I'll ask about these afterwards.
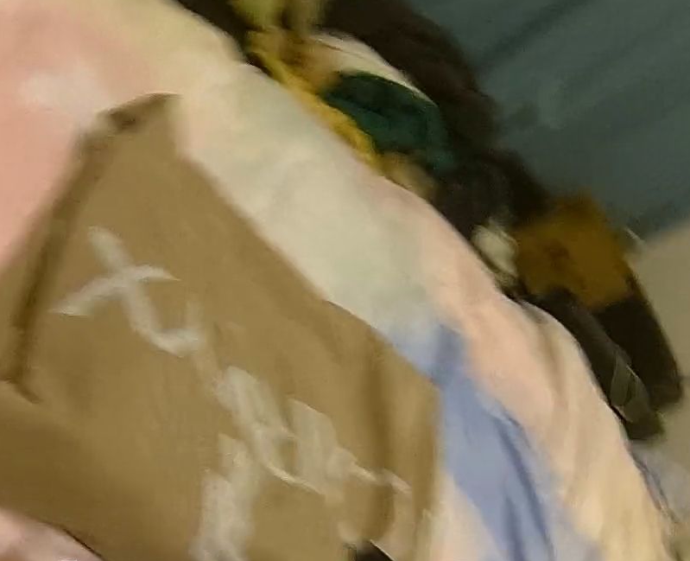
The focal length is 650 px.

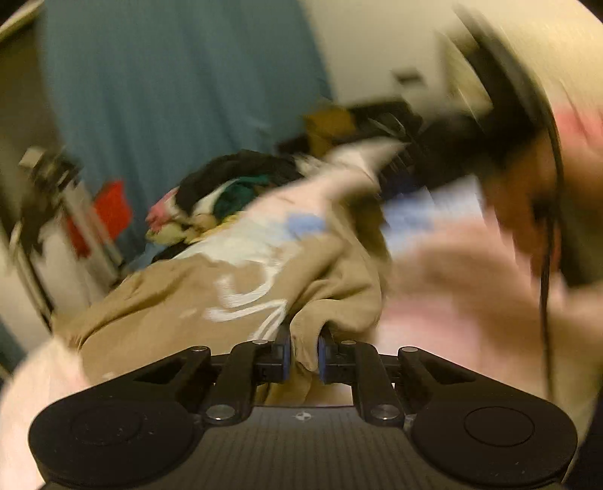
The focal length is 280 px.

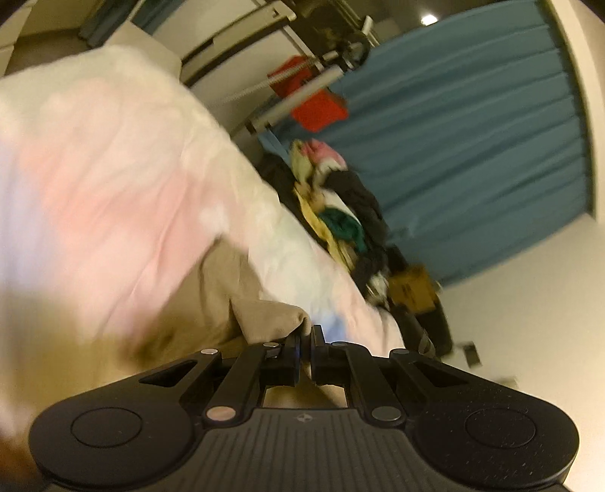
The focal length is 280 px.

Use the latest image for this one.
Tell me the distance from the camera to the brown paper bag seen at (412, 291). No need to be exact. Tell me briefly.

Estimated at 180 cm.

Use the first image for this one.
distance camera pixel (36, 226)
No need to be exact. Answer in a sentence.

Its depth is about 25 cm.

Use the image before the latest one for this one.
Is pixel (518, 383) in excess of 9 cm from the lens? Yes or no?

yes

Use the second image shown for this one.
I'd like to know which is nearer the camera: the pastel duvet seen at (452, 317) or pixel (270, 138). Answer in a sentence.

The pastel duvet seen at (452, 317) is in front.

